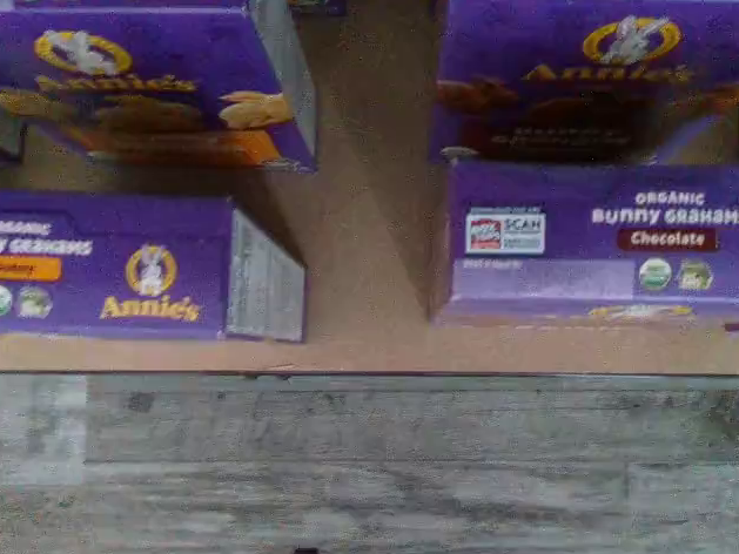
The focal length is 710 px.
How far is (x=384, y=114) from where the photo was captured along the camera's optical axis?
44.4cm

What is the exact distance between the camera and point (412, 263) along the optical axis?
432 mm

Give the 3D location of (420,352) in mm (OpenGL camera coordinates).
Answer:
(31, -46, -427)

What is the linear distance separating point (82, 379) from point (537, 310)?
14.24 inches

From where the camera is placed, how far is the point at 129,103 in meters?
0.325

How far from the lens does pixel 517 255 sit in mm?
226

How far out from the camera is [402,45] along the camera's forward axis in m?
0.450

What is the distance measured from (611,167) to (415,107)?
23.1cm

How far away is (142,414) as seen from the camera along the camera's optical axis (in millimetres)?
499

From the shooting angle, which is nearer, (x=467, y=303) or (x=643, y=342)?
(x=467, y=303)

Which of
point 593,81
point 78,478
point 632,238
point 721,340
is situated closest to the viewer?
point 632,238

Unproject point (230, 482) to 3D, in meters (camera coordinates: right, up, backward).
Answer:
(-0.096, -0.143, -0.490)

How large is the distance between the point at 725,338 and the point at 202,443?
13.59 inches

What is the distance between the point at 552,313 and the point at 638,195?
0.066 m

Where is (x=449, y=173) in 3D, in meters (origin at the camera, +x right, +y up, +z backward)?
(0.027, 0.035, -0.238)

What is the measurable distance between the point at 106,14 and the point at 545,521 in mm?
403

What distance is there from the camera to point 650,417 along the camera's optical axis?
19.03 inches

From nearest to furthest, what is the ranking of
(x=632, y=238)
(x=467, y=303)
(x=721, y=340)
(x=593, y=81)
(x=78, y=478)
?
(x=632, y=238) < (x=467, y=303) < (x=593, y=81) < (x=721, y=340) < (x=78, y=478)

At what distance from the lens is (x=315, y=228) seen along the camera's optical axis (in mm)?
436

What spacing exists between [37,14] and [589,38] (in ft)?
0.642

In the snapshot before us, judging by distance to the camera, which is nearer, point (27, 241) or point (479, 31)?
point (27, 241)

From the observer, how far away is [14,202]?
0.776 feet
